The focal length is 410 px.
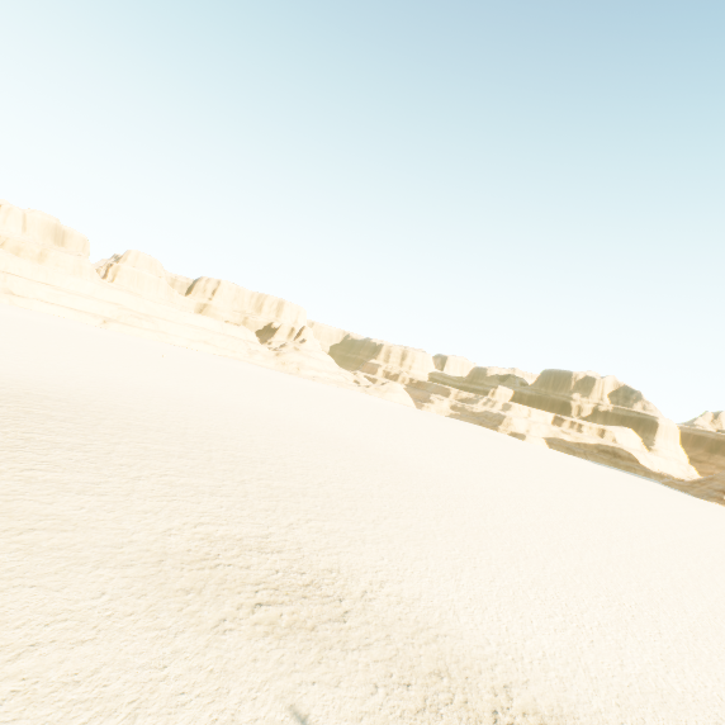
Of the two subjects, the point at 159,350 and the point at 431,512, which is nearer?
the point at 431,512

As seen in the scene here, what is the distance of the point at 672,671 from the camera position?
33.4 feet

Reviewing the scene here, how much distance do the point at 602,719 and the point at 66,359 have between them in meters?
37.9

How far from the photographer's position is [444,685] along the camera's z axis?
7412 mm

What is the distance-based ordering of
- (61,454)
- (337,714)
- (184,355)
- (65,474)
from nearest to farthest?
(337,714) → (65,474) → (61,454) → (184,355)

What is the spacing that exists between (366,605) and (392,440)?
2834 cm

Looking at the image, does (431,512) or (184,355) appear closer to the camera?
(431,512)

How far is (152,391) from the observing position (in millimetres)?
28862

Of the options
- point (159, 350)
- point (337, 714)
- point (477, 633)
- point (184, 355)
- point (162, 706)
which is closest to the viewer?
point (162, 706)

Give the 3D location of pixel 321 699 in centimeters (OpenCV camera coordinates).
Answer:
(-66, 544, 634)

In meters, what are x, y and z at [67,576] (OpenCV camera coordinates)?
(-5.61, 4.09, 7.57)

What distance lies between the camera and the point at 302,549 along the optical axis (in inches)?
442

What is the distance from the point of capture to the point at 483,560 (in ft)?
46.3

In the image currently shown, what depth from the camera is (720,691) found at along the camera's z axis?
32.3 feet

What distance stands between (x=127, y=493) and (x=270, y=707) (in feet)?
26.5

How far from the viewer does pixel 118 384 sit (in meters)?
27.7

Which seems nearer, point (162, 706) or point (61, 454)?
point (162, 706)

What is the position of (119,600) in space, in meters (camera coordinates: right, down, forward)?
(-4.47, 4.40, 7.31)

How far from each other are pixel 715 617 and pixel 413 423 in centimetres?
4676

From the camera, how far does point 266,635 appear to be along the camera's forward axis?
744cm

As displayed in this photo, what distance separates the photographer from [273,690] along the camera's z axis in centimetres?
626

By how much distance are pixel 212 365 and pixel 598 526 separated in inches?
2220

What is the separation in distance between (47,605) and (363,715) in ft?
18.3
